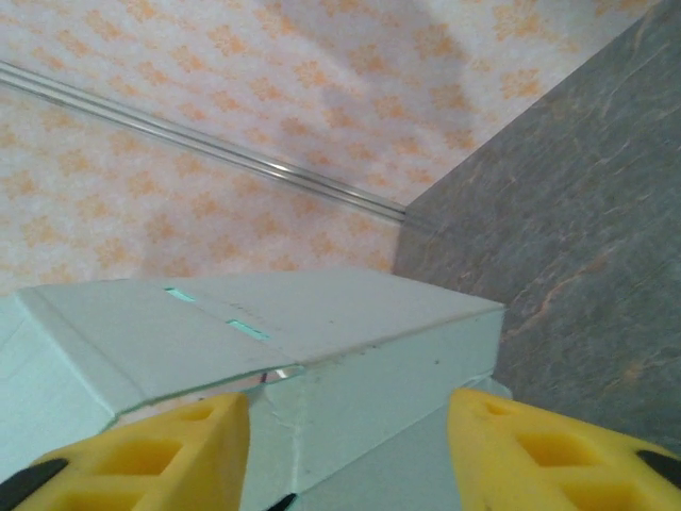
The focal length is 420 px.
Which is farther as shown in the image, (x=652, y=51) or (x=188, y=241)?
(x=188, y=241)

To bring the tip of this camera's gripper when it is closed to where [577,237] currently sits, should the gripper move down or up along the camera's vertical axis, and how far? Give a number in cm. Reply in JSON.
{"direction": "up", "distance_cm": 4.9}

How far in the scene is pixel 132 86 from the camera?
28.82 inches

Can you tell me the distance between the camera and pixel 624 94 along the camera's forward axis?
1.283ft

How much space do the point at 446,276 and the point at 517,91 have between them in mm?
271

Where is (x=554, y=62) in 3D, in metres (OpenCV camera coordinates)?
(0.242, -0.218, 0.474)

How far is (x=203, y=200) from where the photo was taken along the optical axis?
32.19 inches

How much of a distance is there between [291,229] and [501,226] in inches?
17.82

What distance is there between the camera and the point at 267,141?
797 millimetres

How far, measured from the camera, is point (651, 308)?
11.84 inches

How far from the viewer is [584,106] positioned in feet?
1.45

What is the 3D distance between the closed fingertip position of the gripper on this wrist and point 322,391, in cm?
4.4

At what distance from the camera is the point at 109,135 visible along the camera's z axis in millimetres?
793

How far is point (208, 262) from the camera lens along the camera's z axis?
2.602 ft

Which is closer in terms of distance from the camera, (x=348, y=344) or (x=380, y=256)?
(x=348, y=344)

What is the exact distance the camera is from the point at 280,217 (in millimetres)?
854

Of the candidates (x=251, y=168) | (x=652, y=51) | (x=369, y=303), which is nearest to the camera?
(x=369, y=303)

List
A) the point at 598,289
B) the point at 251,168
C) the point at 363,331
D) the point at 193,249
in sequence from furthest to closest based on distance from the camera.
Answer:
the point at 251,168, the point at 193,249, the point at 598,289, the point at 363,331

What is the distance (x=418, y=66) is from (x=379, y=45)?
58mm

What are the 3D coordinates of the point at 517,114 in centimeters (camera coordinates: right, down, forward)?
(23.7, -18.9, 56.7)

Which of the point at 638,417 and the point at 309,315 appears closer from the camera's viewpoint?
the point at 309,315

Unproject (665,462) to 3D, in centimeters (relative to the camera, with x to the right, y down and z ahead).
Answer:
(4.8, 3.1, 6.1)

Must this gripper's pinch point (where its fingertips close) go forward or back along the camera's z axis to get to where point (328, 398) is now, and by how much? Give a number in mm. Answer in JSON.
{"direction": "forward", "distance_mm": 44}

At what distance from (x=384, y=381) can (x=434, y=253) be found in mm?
550

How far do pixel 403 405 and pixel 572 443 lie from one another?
106 mm

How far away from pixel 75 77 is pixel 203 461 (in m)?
0.90

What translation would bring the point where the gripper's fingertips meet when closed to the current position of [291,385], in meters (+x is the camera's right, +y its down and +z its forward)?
(-0.017, 0.005, 0.033)
